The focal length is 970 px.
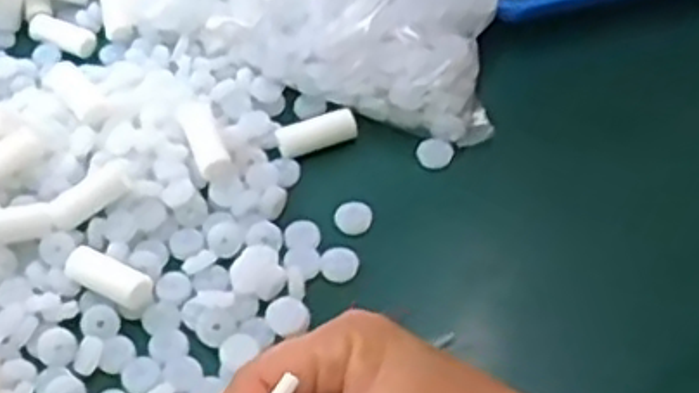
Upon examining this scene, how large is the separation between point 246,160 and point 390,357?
318mm

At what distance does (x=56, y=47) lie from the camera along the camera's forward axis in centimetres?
71.0

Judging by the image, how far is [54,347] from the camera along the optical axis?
51.1 centimetres

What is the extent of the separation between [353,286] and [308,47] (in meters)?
0.17

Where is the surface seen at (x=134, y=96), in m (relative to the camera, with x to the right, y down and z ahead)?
(-0.140, -0.065, 0.626)

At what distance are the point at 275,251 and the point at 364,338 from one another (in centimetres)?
24.6

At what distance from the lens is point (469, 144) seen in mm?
606

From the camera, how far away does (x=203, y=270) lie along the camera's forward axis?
0.55 m

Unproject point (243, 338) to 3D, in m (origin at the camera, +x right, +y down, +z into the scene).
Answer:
(-0.055, 0.074, 0.503)

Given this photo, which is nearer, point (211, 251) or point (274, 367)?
point (274, 367)

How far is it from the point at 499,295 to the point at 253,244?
0.481ft

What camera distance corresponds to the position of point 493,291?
572 mm

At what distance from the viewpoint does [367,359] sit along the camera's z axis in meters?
0.30

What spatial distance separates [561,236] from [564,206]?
2.0cm

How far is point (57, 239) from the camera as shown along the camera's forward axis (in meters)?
0.56

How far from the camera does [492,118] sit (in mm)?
622

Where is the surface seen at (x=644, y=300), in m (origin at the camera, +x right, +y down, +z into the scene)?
(0.171, 0.060, 0.575)

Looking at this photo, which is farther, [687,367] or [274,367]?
[687,367]

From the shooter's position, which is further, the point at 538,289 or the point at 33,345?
the point at 538,289

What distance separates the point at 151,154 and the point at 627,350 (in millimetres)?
303

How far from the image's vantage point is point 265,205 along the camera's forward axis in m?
0.58

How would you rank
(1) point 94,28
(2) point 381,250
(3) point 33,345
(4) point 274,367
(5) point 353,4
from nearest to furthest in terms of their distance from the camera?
(4) point 274,367, (3) point 33,345, (2) point 381,250, (5) point 353,4, (1) point 94,28

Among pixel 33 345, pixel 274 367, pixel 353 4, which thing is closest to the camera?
pixel 274 367
